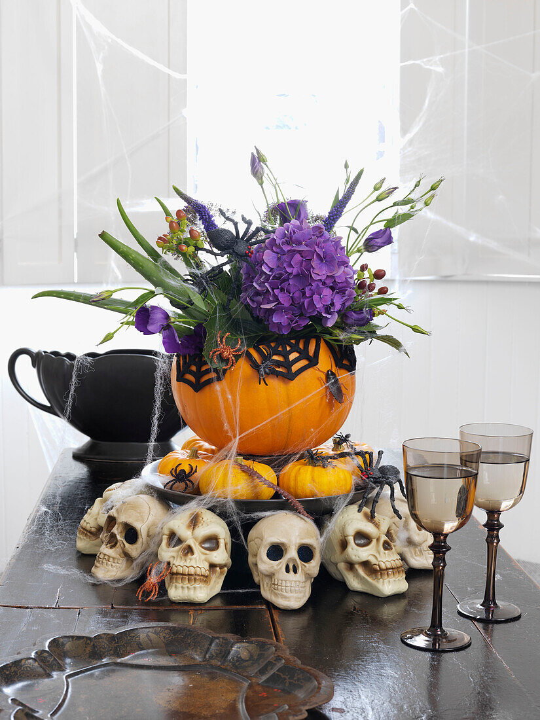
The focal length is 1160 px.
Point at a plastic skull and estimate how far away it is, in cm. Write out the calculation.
Position in the image: (285, 558)
Edges: (281, 512), (287, 609)
Size in pixels = √((287 - 281)² + (609 - 512)²) = 97 px
Real size ≈ 10.5 cm
Distance = focal length × real size / size in pixels = 1160 × 10.5 / 97 = 125.6 cm
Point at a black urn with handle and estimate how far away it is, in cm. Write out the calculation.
Position in the image: (106, 401)
Edges: (11, 357), (175, 434)
Size in pixels = √((175 - 11)² + (434 - 357)²) = 181 px
Real size ≈ 28.4 cm
Distance = focal length × real size / size in pixels = 1160 × 28.4 / 181 = 182.0 cm
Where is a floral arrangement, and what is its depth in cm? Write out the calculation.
Position in the image: (264, 271)
Edges: (36, 294), (429, 205)
Size in pixels = √((429 - 36)² + (294 - 205)²) = 403 px
Real size ≈ 47.4 cm
Distance = focal length × real size / size in pixels = 1160 × 47.4 / 403 = 136.4 cm
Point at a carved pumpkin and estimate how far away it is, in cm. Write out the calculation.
Position in the image: (268, 396)
Edges: (177, 405), (354, 387)
Size in pixels = √((354 - 177)² + (405 - 387)²) = 178 px
Real size ≈ 21.4 cm
Distance = focal length × real size / size in pixels = 1160 × 21.4 / 178 = 139.5 cm
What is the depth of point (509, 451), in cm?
125.3
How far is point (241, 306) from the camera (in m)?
1.353
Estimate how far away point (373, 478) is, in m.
1.353
